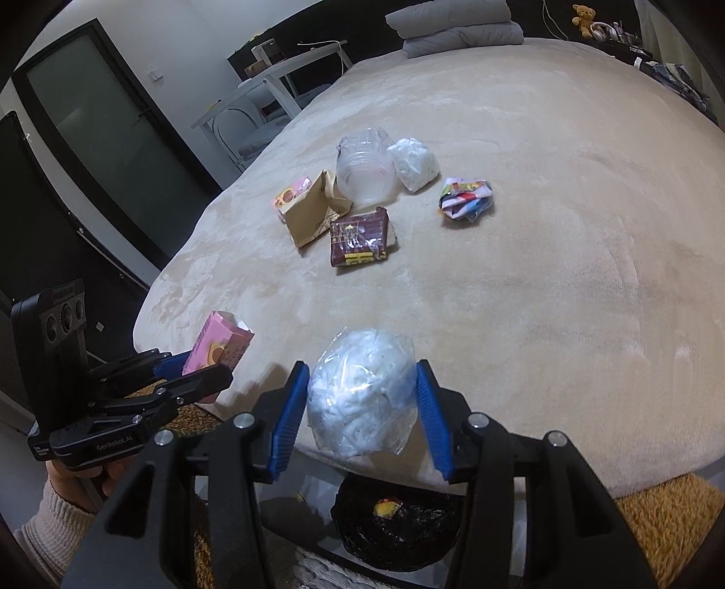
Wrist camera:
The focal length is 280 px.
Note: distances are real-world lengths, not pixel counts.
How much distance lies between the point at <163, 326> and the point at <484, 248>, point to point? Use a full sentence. The point at <163, 326> and the point at <484, 248> sit about 43.1cm from each other.
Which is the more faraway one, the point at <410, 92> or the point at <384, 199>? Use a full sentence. Seen from the camera, of the point at <410, 92> and the point at <384, 199> the further one is the point at <410, 92>.
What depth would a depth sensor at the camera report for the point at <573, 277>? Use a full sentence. Relative to the camera, the point at <573, 277> sits at a depth of 15.6cm.
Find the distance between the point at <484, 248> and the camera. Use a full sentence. Seen from the camera, the point at <484, 248> lies at a depth of 20.3cm.
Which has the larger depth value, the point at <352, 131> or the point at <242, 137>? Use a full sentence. Measured from the camera, the farther of the point at <352, 131> and the point at <242, 137> is the point at <242, 137>.
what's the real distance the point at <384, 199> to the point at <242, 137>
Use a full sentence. Taking depth into account, the point at <384, 199> and the point at <242, 137> are 155.3cm apart.
